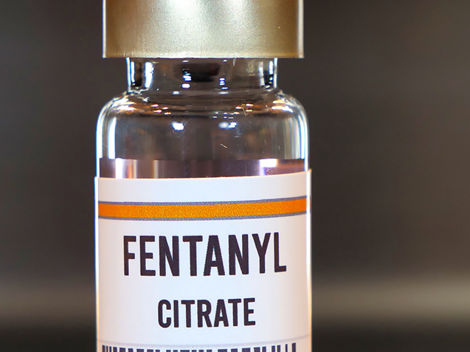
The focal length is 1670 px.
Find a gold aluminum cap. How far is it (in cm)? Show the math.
Pixel: (202, 18)
Opposite edges: (103, 18), (301, 18)
Span in pixels = 301 - 103 = 198 px
Actual span ≈ 2.1 cm
Distance from the camera = focal length · actual span / span in pixels = 1670 · 2.1 / 198 = 17.7 cm
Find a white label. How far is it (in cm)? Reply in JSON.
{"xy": [202, 303], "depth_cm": 17.8}
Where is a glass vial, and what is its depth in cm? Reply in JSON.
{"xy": [199, 237], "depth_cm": 17.8}
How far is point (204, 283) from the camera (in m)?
0.18
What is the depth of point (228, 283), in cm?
17.8
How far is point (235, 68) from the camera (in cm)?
18.3
